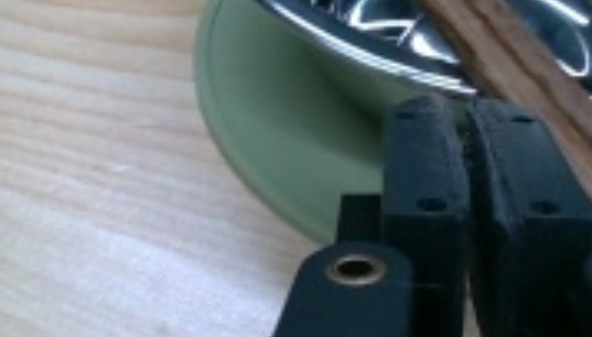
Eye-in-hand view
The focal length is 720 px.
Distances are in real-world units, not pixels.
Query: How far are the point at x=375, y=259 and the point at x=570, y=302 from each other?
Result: ~21 millimeters
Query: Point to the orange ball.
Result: no orange ball visible
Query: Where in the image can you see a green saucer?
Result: x=269, y=120
